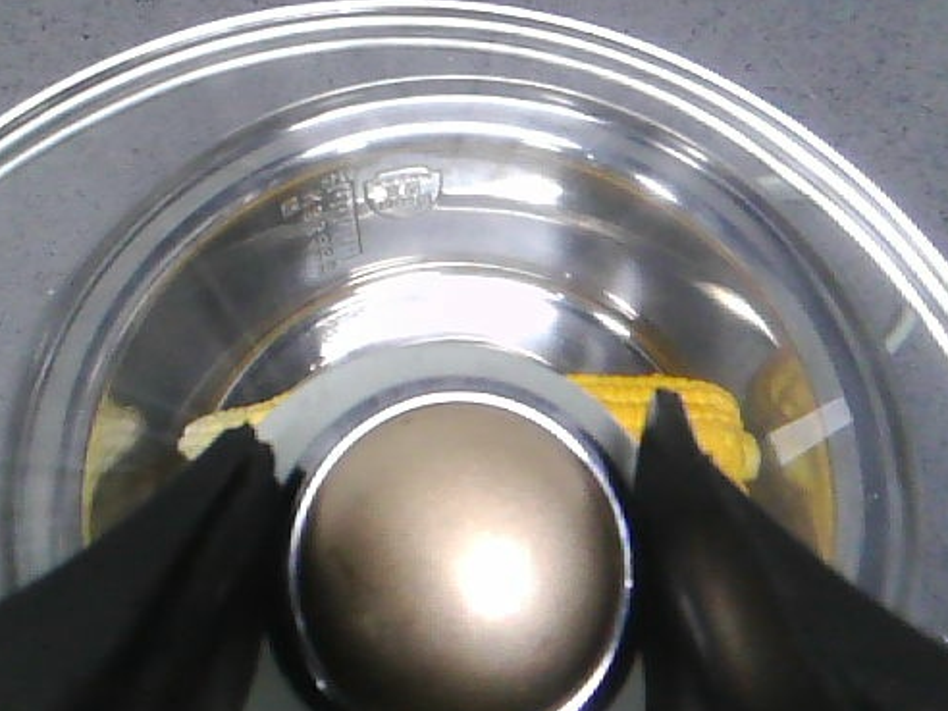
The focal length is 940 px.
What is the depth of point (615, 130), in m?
0.20
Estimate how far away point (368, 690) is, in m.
0.10
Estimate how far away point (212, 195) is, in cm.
20.3
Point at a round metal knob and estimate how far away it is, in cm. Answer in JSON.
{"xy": [463, 546], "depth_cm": 10.5}
